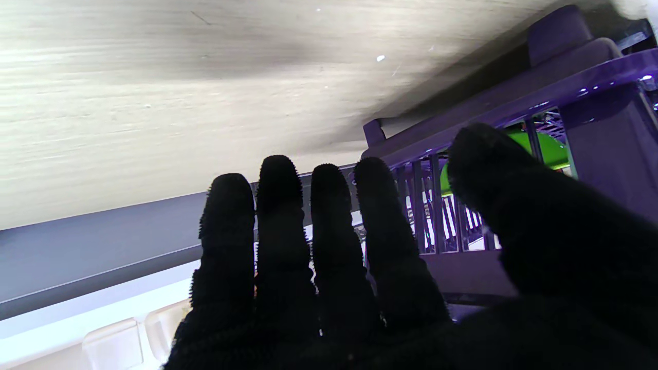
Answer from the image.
[INFO] the surface at x=367, y=47 observed depth: 18.0 cm
[INFO] range to the surface at x=350, y=137: 37.8 cm
[INFO] distance the surface at x=102, y=310 to the surface at x=489, y=48: 62.3 cm
[INFO] depth reading for the surface at x=86, y=321: 43.2 cm
[INFO] 3D dist the surface at x=350, y=137 to the surface at x=367, y=47: 20.0 cm
[INFO] farther from lens, the surface at x=489, y=48 or the surface at x=102, y=310: the surface at x=102, y=310
[INFO] the surface at x=170, y=124 distance from viewpoint: 20.9 cm
[INFO] the surface at x=187, y=251 camera range: 51.4 cm
